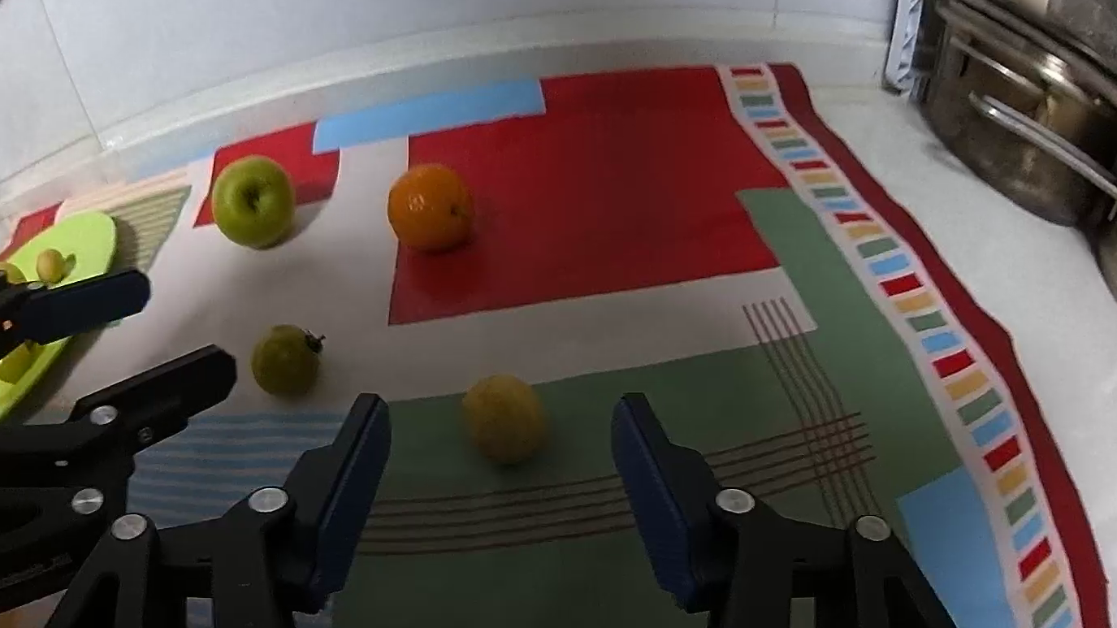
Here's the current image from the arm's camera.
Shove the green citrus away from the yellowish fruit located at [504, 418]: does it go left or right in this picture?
Left.
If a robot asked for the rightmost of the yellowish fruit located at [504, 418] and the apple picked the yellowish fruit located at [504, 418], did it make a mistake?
No.
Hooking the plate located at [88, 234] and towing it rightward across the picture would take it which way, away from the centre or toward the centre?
Toward the centre.
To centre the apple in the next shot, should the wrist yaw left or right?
Left.
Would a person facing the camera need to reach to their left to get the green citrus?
No.
